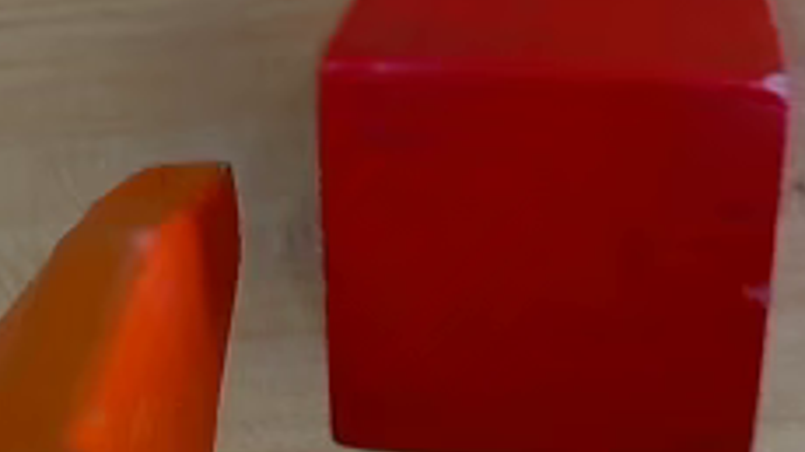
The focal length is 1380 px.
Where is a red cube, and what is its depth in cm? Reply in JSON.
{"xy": [547, 197], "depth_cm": 11.1}
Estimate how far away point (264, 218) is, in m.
0.167
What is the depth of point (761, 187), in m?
0.109
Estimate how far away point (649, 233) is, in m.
0.111
